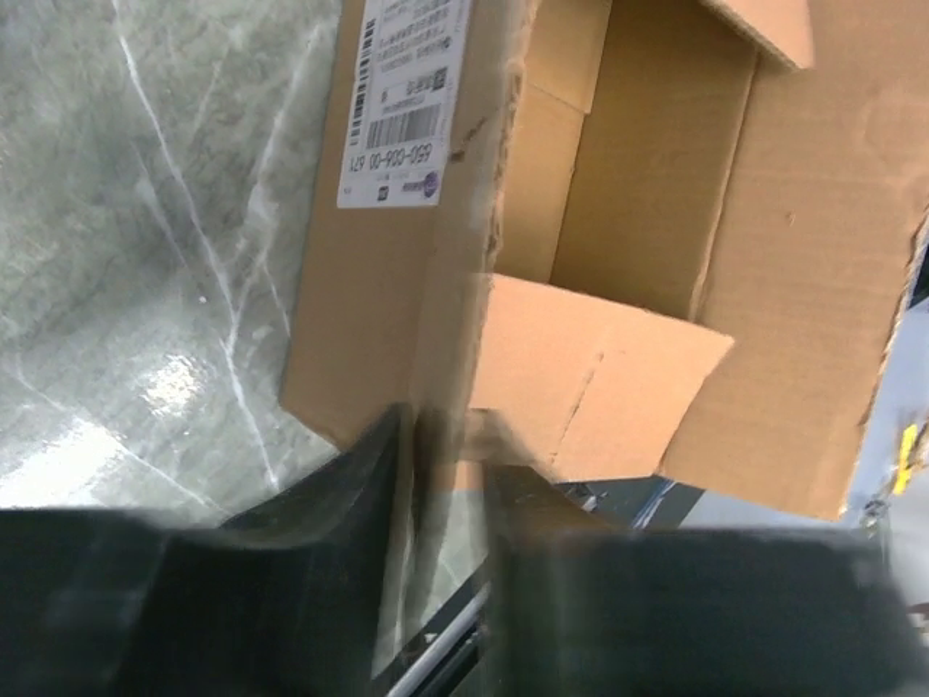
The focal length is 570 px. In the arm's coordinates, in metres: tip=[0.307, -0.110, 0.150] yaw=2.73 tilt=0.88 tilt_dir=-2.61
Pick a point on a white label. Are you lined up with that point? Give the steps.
White label: at (411, 47)
Where the gripper would land if lowered straight down: (371, 385)
Offset right in the image: about 0.022 m
Offset up in the image: about 0.105 m
Image right, in the arm's axes = (cos(yaw), sin(yaw)) = (cos(2.73), sin(2.73)) = (-0.916, 0.400)
Image up, in the arm's axes = (-sin(yaw), cos(yaw)) = (-0.400, -0.916)
Move = offset right * image right + offset up * image up = 0.022 * (-0.916, 0.400) + 0.105 * (-0.400, -0.916) = (-0.062, -0.087) m
Target = tip + move = (0.307, -0.110) + (-0.062, -0.087) = (0.245, -0.197) m
Length of the move = sqrt((-0.062)^2 + (-0.087)^2) = 0.107 m
Lined up (within 0.02 m)? 0.107 >= 0.02, so no
